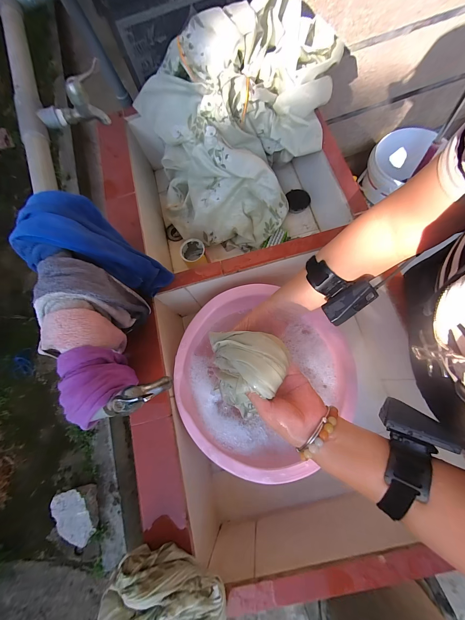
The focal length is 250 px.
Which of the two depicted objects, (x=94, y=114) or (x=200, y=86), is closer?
(x=94, y=114)

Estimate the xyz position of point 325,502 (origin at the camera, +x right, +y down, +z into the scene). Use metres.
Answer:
(0.198, 0.414, 0.528)

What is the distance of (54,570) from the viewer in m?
1.130

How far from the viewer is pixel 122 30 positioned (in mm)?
610

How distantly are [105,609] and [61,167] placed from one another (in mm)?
2332

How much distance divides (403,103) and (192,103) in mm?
1023

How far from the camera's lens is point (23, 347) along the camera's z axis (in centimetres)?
134.4

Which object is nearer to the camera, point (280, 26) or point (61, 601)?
point (280, 26)

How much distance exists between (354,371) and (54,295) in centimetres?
51.1

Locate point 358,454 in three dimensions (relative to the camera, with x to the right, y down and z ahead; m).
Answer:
(0.137, 0.157, 0.268)

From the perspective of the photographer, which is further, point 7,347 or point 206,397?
point 7,347

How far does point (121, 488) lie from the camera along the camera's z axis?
1.184 meters

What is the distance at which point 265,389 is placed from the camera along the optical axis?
30.3 centimetres

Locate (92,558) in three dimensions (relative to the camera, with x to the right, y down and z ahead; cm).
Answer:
(-61.6, 109.8, 108.6)

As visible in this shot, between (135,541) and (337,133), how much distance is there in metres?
2.022

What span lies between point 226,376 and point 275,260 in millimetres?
283

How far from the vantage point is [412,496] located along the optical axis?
23.2 centimetres

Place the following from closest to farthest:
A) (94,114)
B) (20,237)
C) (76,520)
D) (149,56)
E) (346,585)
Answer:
(20,237) → (346,585) → (94,114) → (149,56) → (76,520)

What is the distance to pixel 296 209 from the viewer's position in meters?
0.730

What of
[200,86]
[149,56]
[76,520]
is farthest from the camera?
[76,520]

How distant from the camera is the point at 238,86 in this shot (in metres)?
0.537

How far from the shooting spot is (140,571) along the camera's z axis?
354 millimetres

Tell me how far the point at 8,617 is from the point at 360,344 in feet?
6.123
